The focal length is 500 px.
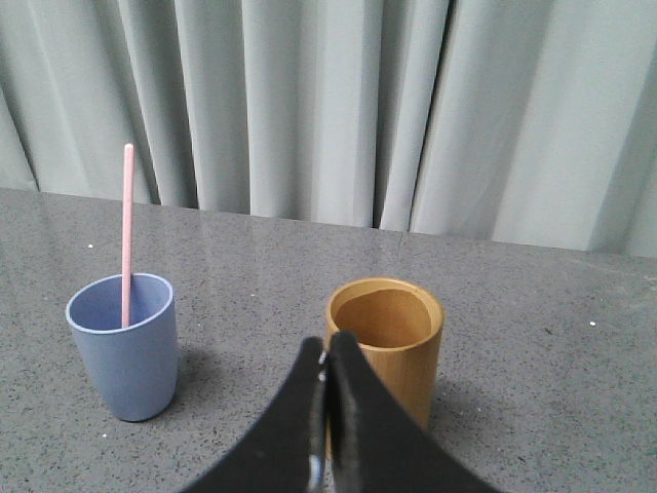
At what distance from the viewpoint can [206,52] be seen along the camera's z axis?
0.687 metres

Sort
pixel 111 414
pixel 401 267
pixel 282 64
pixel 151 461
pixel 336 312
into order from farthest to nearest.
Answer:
pixel 282 64
pixel 401 267
pixel 111 414
pixel 151 461
pixel 336 312

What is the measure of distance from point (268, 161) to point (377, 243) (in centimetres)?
19.7

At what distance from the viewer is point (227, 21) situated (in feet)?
2.238

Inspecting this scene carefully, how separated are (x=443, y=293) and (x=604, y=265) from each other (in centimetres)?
22.4

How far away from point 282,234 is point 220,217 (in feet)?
0.360

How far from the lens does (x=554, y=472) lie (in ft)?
1.257

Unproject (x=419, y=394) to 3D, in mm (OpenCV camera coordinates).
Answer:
(62, 106, 335)

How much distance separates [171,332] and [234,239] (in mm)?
301

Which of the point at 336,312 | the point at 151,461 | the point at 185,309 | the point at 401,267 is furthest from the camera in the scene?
the point at 401,267

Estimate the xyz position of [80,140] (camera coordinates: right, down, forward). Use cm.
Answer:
(-36.8, -14.2, 76.7)

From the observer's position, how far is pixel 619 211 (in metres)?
0.672

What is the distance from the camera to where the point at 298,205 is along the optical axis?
0.785 meters

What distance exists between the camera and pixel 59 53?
0.703 m

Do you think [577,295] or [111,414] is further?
[577,295]

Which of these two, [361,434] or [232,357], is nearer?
[361,434]

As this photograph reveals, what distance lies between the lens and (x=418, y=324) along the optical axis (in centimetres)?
37.6

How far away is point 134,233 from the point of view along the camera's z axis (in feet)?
2.326

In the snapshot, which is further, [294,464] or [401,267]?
[401,267]

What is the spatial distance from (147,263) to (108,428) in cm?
26.1

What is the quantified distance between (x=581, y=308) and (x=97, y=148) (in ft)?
2.272

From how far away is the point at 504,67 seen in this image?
62.3cm

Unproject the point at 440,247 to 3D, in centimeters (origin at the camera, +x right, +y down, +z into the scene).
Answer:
(15.6, 1.7, 68.4)
